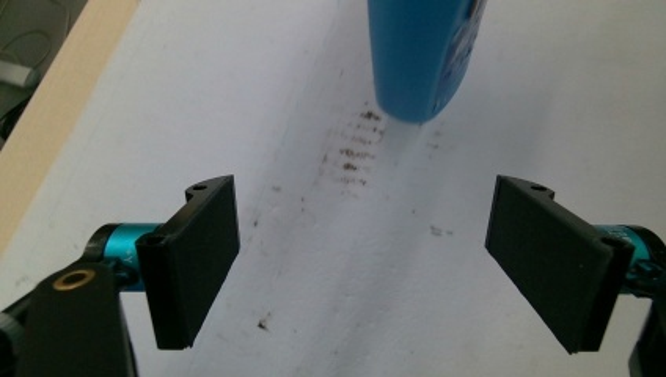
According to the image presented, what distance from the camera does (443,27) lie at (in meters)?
0.181

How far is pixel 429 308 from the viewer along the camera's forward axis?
0.773 ft

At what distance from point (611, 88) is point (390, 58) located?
17.8cm

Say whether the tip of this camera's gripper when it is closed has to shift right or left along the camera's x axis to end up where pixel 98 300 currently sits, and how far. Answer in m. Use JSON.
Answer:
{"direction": "left", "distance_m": 0.050}

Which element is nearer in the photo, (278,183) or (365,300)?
(365,300)

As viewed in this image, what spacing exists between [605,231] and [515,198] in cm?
2.4

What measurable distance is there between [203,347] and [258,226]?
9.7 cm

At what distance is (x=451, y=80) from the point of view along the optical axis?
0.244 m

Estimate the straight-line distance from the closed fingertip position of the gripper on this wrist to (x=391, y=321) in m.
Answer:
0.153

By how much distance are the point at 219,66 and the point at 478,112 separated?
227 millimetres

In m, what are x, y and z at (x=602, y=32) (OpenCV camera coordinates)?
(0.210, -0.122, 0.264)

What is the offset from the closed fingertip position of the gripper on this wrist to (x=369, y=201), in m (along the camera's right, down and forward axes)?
(0.018, 0.003, 0.146)

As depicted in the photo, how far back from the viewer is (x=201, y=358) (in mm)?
250

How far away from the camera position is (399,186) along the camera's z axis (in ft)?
0.850

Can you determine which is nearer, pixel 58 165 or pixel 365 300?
pixel 365 300

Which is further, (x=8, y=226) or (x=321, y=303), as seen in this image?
(x=8, y=226)

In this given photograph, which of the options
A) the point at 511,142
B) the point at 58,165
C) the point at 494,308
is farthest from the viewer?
the point at 58,165

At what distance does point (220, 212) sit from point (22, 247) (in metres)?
0.317

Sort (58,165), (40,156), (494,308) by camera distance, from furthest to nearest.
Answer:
(40,156) > (58,165) > (494,308)

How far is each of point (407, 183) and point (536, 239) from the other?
178 mm

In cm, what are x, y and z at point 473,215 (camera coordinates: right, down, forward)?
(10.1, 2.0, 24.6)

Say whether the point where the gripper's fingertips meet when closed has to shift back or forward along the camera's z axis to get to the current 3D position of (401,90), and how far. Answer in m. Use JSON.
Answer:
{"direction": "forward", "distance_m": 0.119}

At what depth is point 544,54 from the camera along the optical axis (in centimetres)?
26.7

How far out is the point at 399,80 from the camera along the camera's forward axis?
224mm

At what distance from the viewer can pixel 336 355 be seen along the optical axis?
0.237 metres

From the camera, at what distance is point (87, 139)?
0.313m

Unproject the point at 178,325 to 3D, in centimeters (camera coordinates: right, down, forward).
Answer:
(-3.3, 2.9, 7.2)
